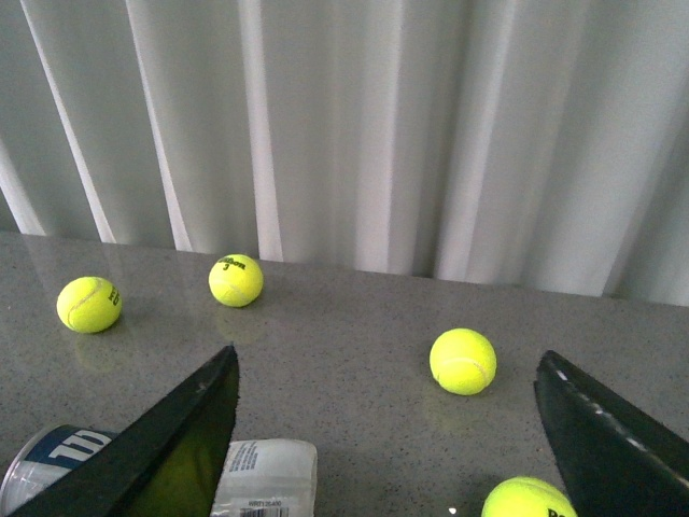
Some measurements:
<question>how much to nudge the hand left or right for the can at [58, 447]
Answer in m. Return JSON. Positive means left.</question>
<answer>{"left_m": 0.20}</answer>
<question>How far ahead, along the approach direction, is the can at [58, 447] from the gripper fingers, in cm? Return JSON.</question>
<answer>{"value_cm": 11}</answer>
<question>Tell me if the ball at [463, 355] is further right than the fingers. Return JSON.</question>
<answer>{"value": true}</answer>
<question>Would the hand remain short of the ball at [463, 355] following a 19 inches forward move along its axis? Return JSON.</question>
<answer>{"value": false}</answer>
